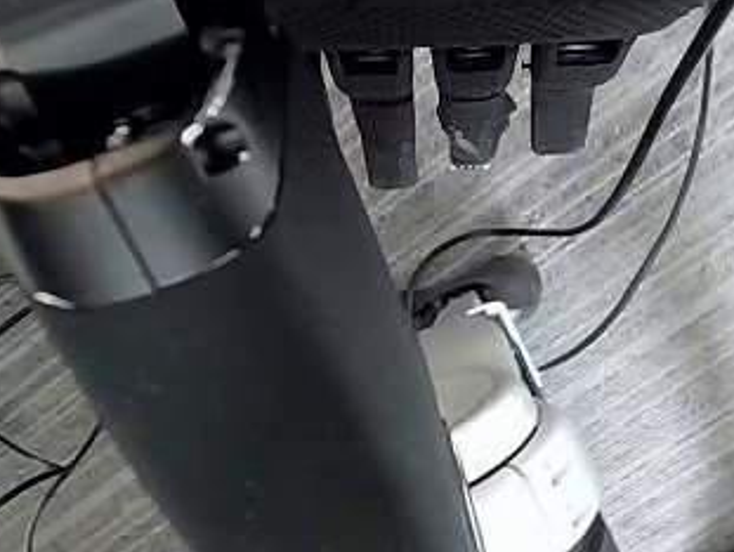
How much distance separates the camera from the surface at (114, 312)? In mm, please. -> 66 millimeters.
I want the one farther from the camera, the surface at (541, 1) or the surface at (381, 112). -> The surface at (381, 112).
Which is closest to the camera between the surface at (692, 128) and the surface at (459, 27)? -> The surface at (459, 27).
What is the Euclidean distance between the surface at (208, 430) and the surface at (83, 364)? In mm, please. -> 14 millimeters.
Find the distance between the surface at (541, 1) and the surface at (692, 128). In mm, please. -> 593 millimeters.
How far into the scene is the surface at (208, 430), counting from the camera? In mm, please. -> 76 millimeters.
